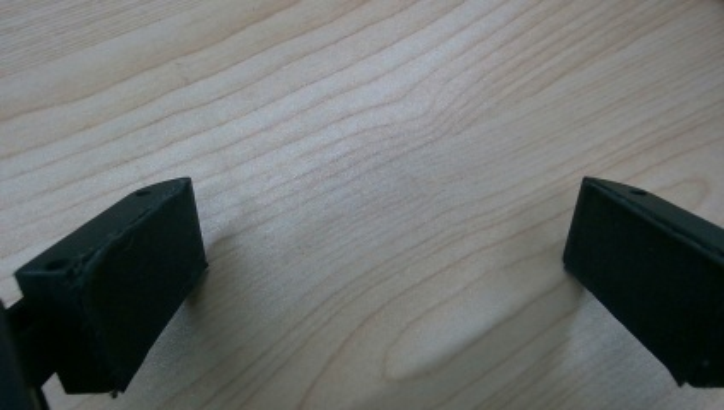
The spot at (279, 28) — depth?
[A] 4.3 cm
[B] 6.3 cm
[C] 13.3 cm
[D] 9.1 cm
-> C
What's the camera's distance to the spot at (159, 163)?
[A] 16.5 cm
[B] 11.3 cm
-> B
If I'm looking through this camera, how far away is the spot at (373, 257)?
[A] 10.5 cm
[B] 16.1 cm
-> A
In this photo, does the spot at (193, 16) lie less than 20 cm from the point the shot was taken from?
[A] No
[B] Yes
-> B
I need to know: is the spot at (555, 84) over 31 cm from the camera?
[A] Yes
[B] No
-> B
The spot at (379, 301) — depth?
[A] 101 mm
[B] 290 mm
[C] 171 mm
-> A
